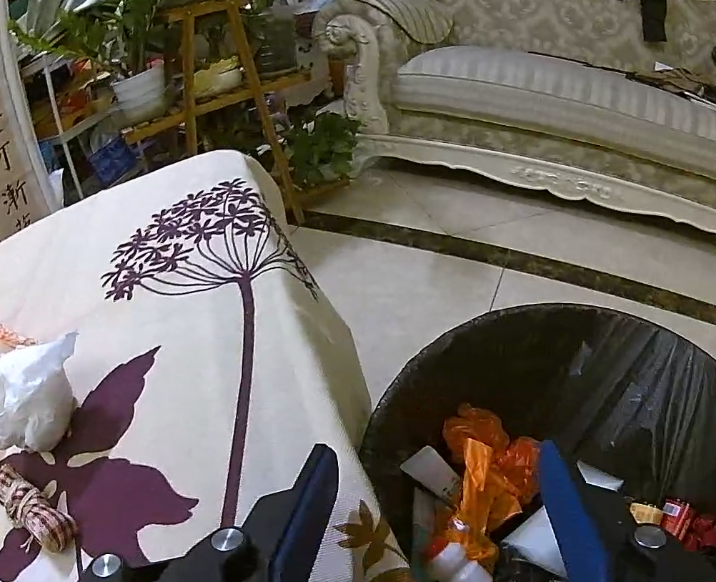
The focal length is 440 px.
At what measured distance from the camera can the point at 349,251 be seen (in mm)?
1302

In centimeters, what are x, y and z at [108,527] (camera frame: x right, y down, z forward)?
(-9.4, 7.8, 12.2)

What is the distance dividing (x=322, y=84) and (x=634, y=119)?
1.922 m

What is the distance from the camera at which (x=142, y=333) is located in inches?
7.63

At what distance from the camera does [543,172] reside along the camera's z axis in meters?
1.340

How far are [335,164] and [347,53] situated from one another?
43.7 cm

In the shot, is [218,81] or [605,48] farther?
[605,48]

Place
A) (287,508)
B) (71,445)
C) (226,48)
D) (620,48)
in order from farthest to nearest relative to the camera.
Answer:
1. (620,48)
2. (226,48)
3. (71,445)
4. (287,508)

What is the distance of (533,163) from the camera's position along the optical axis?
133.8 cm

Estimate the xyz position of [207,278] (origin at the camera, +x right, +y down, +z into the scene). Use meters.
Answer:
(-0.078, -0.008, 0.219)

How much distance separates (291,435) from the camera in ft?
0.474

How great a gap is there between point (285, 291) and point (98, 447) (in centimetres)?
11.1

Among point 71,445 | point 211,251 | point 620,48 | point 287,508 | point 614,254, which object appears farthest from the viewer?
point 620,48

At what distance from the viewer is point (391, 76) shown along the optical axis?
4.518ft

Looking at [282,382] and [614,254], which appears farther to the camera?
[614,254]

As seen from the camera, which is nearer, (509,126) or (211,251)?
(211,251)

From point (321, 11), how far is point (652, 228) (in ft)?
4.685

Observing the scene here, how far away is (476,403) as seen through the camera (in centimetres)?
29.3

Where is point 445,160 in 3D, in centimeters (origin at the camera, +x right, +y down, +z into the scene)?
(29.2, -46.2, 147.4)

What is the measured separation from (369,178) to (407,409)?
147.5 cm

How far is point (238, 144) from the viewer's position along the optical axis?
4.218ft

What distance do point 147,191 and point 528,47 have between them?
5.900 feet

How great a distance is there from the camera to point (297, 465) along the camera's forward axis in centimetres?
13.5
